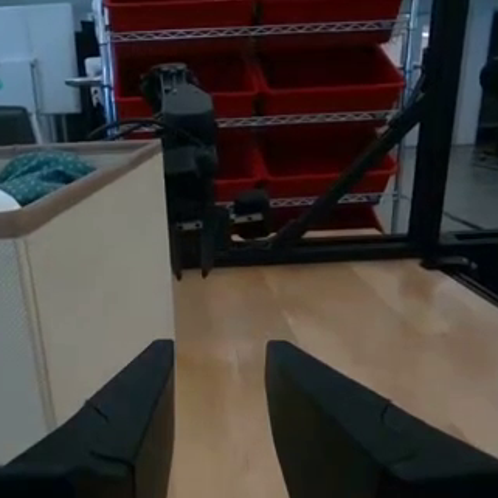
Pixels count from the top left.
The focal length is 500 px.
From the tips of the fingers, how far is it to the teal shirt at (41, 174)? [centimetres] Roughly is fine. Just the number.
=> 35
